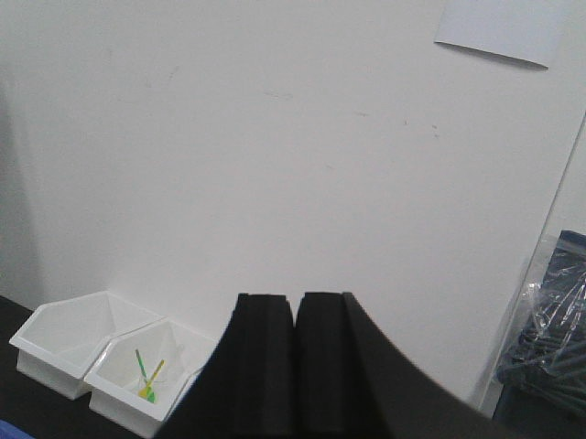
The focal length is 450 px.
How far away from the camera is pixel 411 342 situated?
0.88 metres

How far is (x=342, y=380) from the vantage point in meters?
0.09

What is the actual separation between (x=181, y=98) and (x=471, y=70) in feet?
1.96

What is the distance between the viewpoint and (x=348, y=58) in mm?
920

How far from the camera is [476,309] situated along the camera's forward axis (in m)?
0.85

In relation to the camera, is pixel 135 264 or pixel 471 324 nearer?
pixel 471 324

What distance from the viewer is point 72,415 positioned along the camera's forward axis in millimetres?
749

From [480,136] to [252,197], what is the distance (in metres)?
0.46

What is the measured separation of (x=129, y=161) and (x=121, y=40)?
27.8 centimetres

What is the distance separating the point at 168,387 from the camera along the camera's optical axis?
0.91m

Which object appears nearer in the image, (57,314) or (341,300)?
(341,300)

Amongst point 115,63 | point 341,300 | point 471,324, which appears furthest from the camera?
point 115,63

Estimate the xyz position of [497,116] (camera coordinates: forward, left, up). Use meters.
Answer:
(0.855, -0.381, 0.169)

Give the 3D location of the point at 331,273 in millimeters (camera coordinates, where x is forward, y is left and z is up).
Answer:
(917, -77, -137)

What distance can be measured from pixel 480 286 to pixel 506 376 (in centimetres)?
16.5

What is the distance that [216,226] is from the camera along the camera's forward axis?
973mm

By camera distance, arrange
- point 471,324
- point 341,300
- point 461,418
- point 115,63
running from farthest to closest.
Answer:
point 115,63, point 471,324, point 341,300, point 461,418

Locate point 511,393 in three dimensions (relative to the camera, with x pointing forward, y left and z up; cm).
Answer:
(80.3, -38.1, -32.9)

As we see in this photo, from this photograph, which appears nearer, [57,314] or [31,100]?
[57,314]

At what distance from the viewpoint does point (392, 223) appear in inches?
35.15

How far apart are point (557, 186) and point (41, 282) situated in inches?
43.74

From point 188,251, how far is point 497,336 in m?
0.64

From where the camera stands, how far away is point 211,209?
97.7 cm
